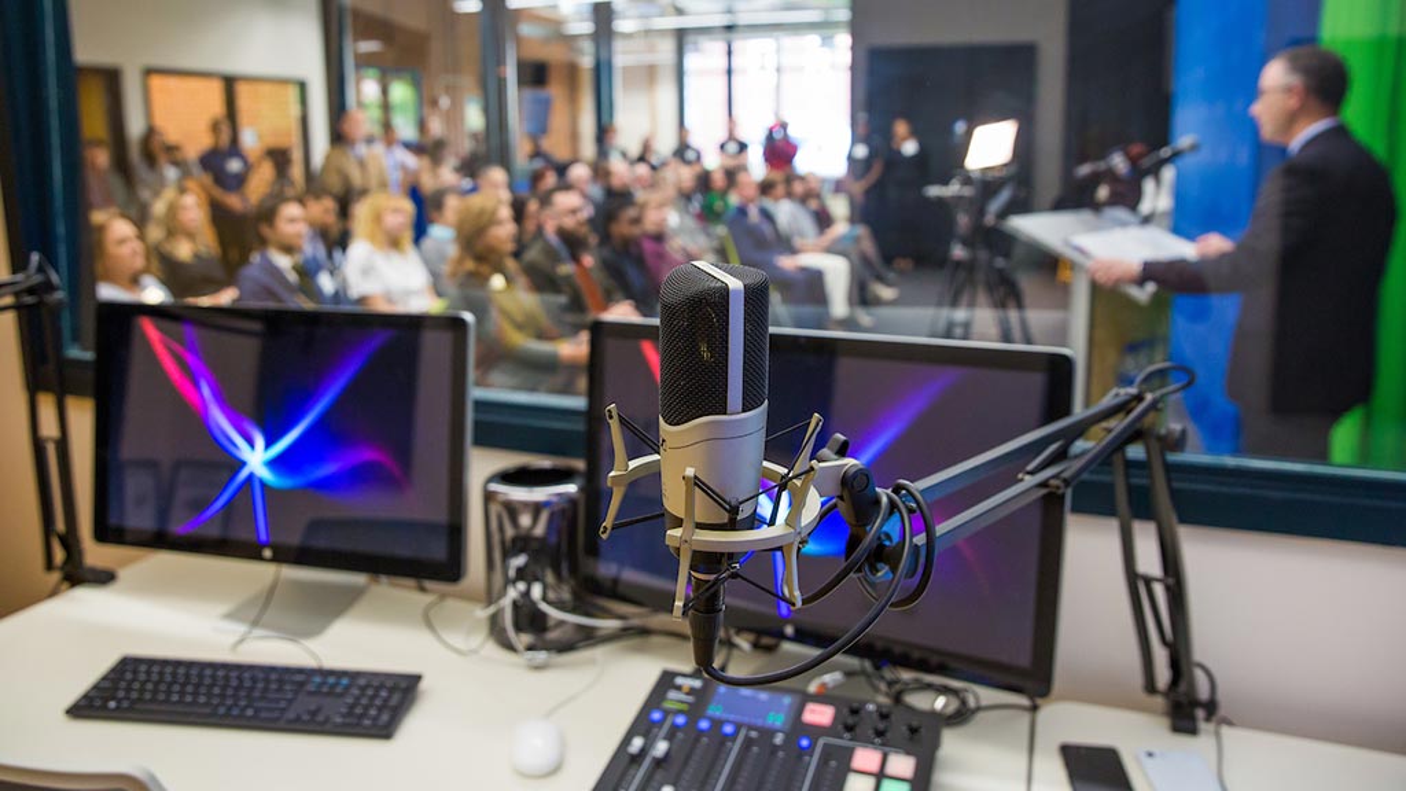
measured distance the computer monitor at pixel <895, 445> to the monitor stand at pixel <301, 603> (metres)	1.0
the computer monitor at pixel <895, 445> length estimate (metres)	0.6
the monitor stand longest visible dimension (metres)	0.2
depth order the monitor stand vs the computer monitor at pixel <895, 445> - farther	monitor stand
